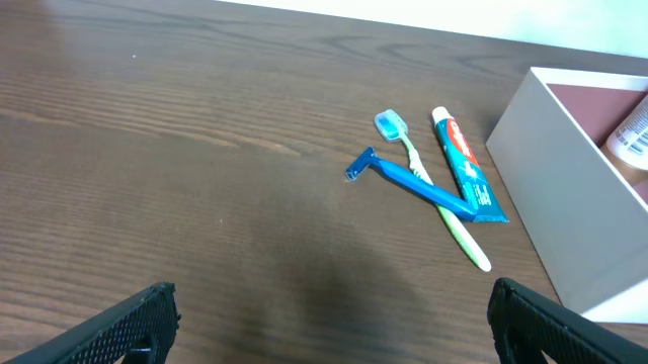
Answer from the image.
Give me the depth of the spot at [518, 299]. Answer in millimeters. Approximately 83 mm.
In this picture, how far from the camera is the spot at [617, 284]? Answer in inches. Approximately 7.6 in.
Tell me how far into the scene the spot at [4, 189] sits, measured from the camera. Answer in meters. Approximately 0.261 m.
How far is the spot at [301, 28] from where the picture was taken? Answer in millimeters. Approximately 510 mm.
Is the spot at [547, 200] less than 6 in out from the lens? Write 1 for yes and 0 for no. 0
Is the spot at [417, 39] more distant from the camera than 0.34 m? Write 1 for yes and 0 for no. 1
